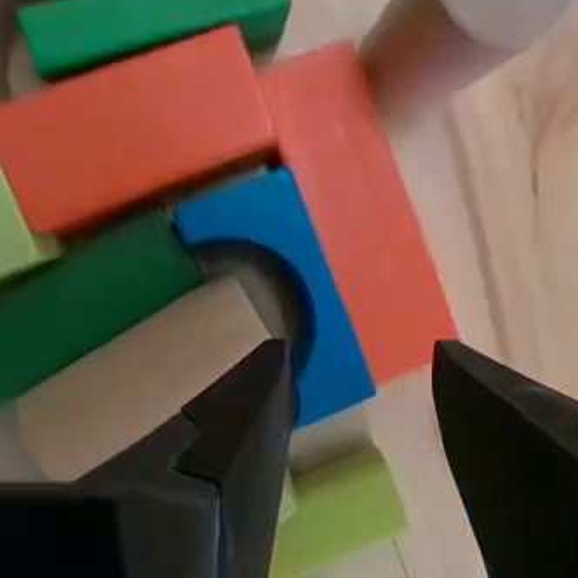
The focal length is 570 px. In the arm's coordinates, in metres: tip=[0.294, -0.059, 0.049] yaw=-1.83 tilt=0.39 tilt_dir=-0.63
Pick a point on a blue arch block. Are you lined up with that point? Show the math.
Blue arch block: pixel (333, 331)
Where the gripper would land: (338, 344)
Offset right in the image ≈ -0.002 m
Offset up in the image ≈ 0.003 m
Image right, in the arm's axes = (cos(yaw), sin(yaw)) = (cos(-1.83), sin(-1.83)) = (-0.256, -0.967)
Image up, in the arm's axes = (-sin(yaw), cos(yaw)) = (0.967, -0.256)
Move = offset right * image right + offset up * image up = -0.002 * (-0.256, -0.967) + 0.003 * (0.967, -0.256) = (0.003, 0.001) m
New position = tip + move = (0.294, -0.059) + (0.003, 0.001) = (0.297, -0.058) m
Distance to move = sqrt(0.003^2 + 0.001^2) = 0.003 m
Lined up (within 0.02 m)? 0.003 < 0.02, so yes
